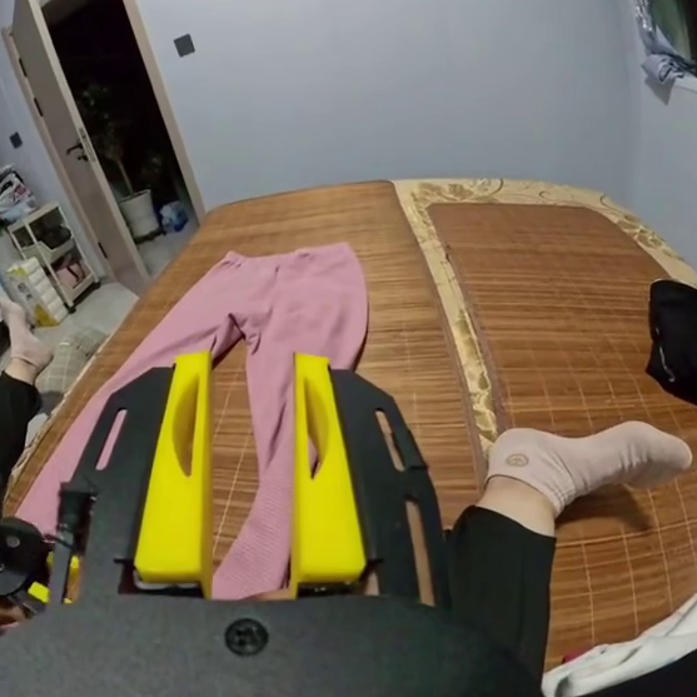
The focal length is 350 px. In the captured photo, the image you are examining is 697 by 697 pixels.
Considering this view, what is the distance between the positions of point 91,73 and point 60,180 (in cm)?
112.5

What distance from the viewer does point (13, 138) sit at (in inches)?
65.60

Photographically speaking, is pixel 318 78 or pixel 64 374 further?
pixel 318 78

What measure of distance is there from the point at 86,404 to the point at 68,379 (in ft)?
0.939

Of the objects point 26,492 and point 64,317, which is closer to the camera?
point 26,492

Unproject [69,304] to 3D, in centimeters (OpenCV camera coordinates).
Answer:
(-226.6, -41.1, 225.8)

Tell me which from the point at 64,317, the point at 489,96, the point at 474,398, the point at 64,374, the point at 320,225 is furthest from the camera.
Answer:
the point at 64,317

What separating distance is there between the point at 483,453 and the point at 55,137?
9.862ft

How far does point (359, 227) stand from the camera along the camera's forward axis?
1.143 metres

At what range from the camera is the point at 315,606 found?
4.8cm

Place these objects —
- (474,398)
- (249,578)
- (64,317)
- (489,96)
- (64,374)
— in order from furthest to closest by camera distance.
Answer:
(64,317), (489,96), (64,374), (474,398), (249,578)

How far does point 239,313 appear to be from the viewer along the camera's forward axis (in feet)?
2.511

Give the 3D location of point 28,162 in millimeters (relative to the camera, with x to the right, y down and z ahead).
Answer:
(-2485, -1655, 1822)

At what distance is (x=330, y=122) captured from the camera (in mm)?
1780

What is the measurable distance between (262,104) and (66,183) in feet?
5.664

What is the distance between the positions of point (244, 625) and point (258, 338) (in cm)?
71.4

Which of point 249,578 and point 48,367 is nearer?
point 249,578

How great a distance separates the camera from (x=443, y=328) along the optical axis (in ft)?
2.360

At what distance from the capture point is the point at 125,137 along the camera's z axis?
263.6 centimetres

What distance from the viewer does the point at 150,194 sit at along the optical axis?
3.162 m

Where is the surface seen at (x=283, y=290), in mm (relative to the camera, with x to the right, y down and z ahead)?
(-158, -144, 859)

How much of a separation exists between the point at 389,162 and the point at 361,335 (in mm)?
1605

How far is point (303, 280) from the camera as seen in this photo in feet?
2.904
